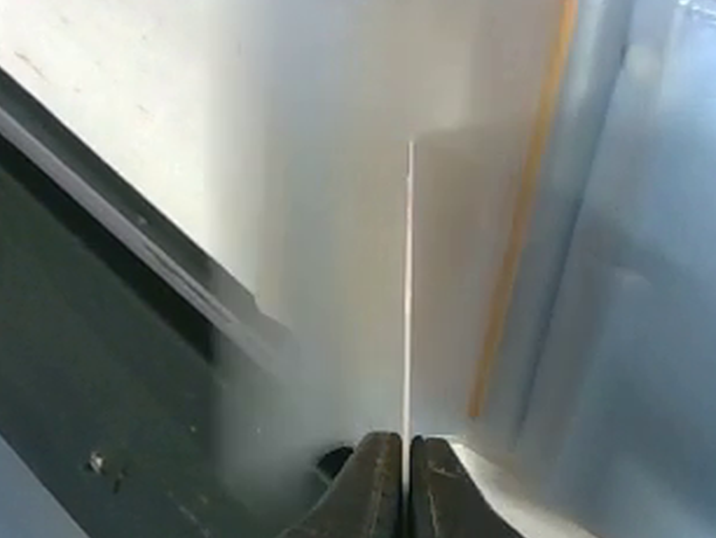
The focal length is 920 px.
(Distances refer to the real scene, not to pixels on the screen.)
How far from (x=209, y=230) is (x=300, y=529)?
5.96 inches

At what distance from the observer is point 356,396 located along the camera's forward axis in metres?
0.227

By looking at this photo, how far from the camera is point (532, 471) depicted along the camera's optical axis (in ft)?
0.600

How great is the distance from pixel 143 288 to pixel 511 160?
15.1 centimetres

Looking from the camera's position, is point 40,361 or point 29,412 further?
point 29,412

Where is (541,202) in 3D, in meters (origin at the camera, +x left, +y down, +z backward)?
(-0.033, -0.012, -0.163)

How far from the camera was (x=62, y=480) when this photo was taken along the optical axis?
366mm

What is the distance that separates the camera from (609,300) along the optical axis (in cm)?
15.8

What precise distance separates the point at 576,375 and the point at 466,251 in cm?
3.1

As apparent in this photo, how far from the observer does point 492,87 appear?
0.164 meters

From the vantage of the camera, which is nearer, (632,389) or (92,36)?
(632,389)

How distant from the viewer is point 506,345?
178 mm

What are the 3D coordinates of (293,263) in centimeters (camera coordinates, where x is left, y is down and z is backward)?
(1.5, -0.1, -22.4)

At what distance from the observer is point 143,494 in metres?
0.316

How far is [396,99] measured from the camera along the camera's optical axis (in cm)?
18.6

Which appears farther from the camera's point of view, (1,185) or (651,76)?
(1,185)

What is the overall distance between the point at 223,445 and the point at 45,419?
0.392 feet

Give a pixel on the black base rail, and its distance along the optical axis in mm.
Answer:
[31,319], 339 mm
